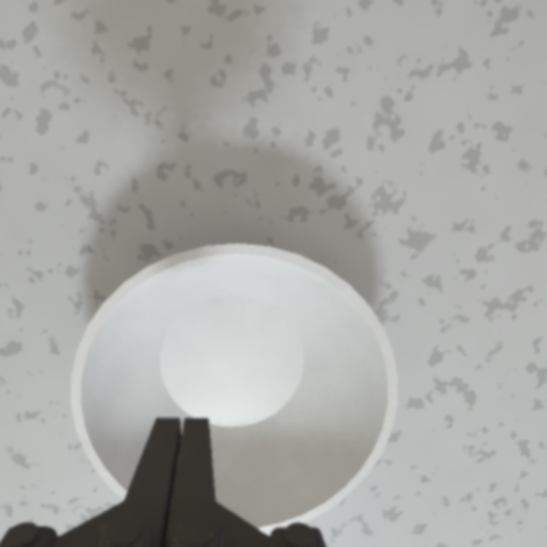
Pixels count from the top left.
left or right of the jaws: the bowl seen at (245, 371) My answer: right.
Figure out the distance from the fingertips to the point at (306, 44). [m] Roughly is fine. 0.13 m in a straight line.
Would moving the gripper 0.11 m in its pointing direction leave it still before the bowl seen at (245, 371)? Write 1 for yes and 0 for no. 0
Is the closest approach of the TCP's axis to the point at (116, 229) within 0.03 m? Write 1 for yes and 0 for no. 0
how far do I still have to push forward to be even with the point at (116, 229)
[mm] Still 71 mm.
